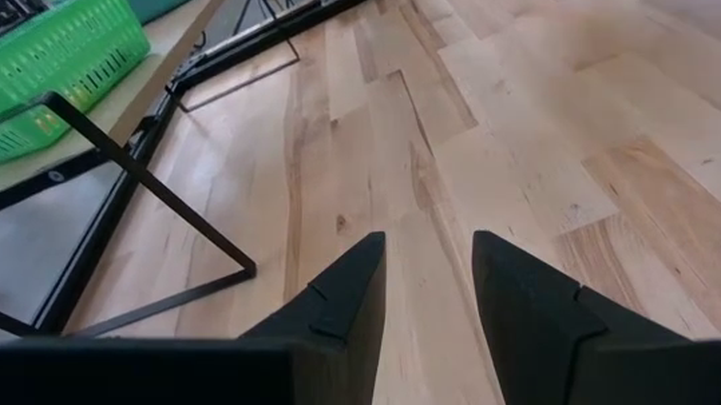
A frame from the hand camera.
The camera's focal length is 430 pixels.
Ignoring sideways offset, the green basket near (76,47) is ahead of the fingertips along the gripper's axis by 0.199 metres.
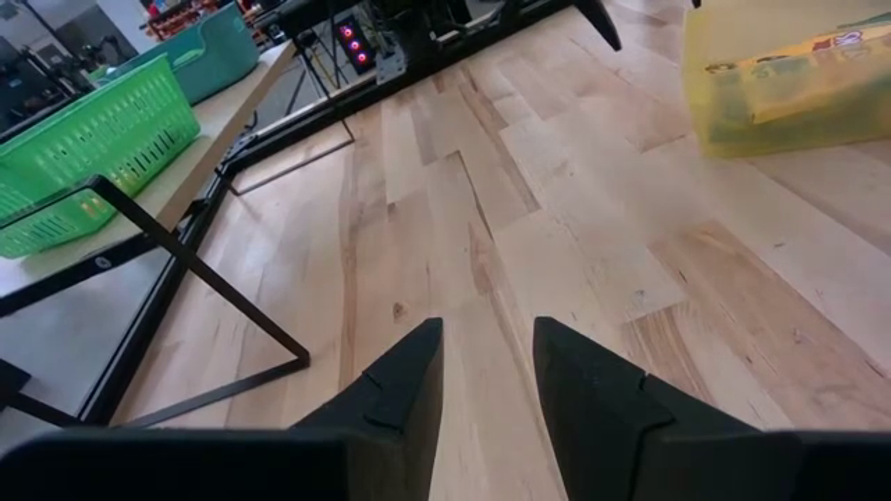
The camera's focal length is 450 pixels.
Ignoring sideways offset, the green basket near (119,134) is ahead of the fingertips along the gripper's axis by 0.195 metres.
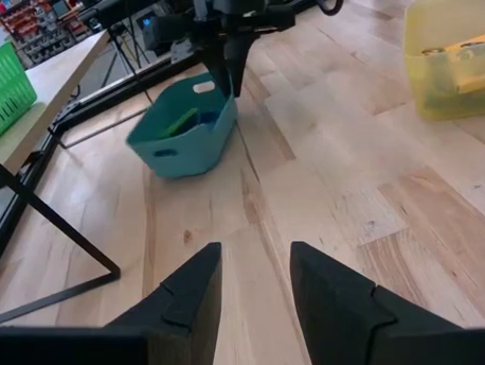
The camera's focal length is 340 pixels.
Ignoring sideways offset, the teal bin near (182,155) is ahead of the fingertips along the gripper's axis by 0.268 metres.
